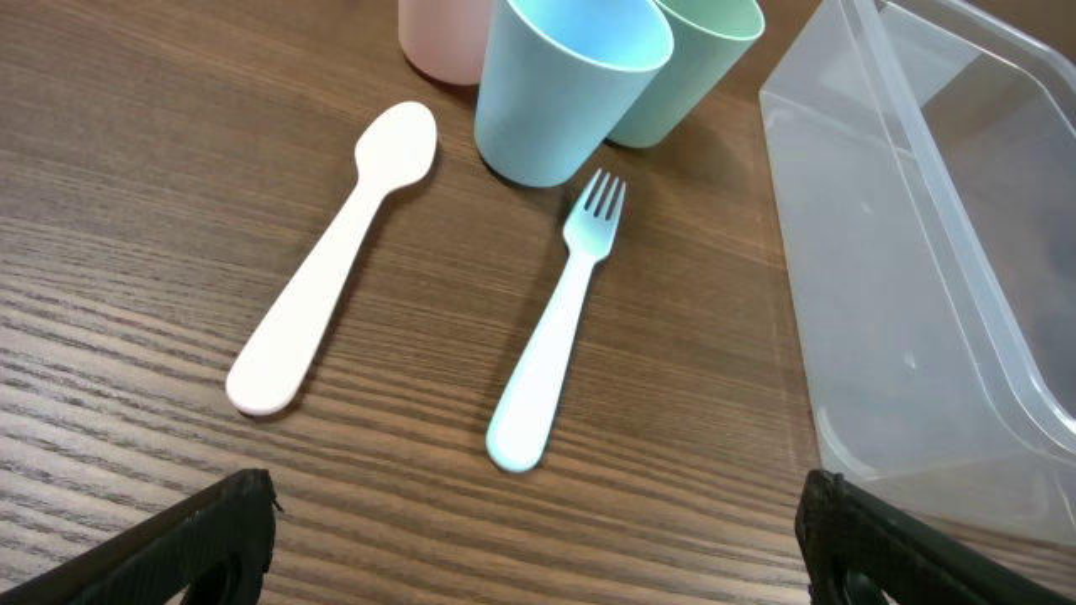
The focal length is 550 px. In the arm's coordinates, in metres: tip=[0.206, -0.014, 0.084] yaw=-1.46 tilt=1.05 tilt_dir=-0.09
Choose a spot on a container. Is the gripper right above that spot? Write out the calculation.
Container: at (886, 86)
Going straight down, the gripper lands at: (432, 562)
Gap right in the image ≈ 0.184 m
Gap up in the image ≈ 0.211 m
Image right, in the arm's axes = (cos(yaw), sin(yaw)) = (cos(-1.46), sin(-1.46)) = (0.111, -0.994)
Image up, in the arm's axes = (-sin(yaw), cos(yaw)) = (0.994, 0.111)
Move = gap right × image right + gap up × image up = 0.184 × (0.111, -0.994) + 0.211 × (0.994, 0.111) = (0.230, -0.159) m
Target = tip + move = (0.206, -0.014) + (0.230, -0.159) = (0.436, -0.173) m
Length of the move = √(0.230² + (-0.159)²) = 0.280 m
Lined up (within 0.02 m)? 0.280 ≥ 0.02, so no
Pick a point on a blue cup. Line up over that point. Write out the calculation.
Blue cup: at (584, 73)
Going straight down, the gripper lands at: (432, 562)
Gap right in the image ≈ 0.026 m
Gap up in the image ≈ 0.158 m
Image right, in the arm's axes = (cos(yaw), sin(yaw)) = (cos(-1.46), sin(-1.46)) = (0.111, -0.994)
Image up, in the arm's axes = (-sin(yaw), cos(yaw)) = (0.994, 0.111)
Move = gap right × image right + gap up × image up = 0.026 × (0.111, -0.994) + 0.158 × (0.994, 0.111) = (0.160, -0.008) m
Target = tip + move = (0.206, -0.014) + (0.160, -0.008) = (0.366, -0.022) m
Length of the move = √(0.160² + (-0.008)²) = 0.160 m
Already lined up (within 0.02 m)? 0.160 ≥ 0.02, so no
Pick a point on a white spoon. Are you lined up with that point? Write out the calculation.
White spoon: at (397, 142)
Going straight down, the gripper lands at: (432, 562)
Gap right in the image ≈ -0.036 m
Gap up in the image ≈ 0.174 m
Image right, in the arm's axes = (cos(yaw), sin(yaw)) = (cos(-1.46), sin(-1.46)) = (0.111, -0.994)
Image up, in the arm's axes = (-sin(yaw), cos(yaw)) = (0.994, 0.111)
Move = gap right × image right + gap up × image up = -0.036 × (0.111, -0.994) + 0.174 × (0.994, 0.111) = (0.169, 0.055) m
Target = tip + move = (0.206, -0.014) + (0.169, 0.055) = (0.375, 0.041) m
Length of the move = √(0.169² + 0.055²) = 0.178 m
Lined up (within 0.02 m)? 0.178 ≥ 0.02, so no
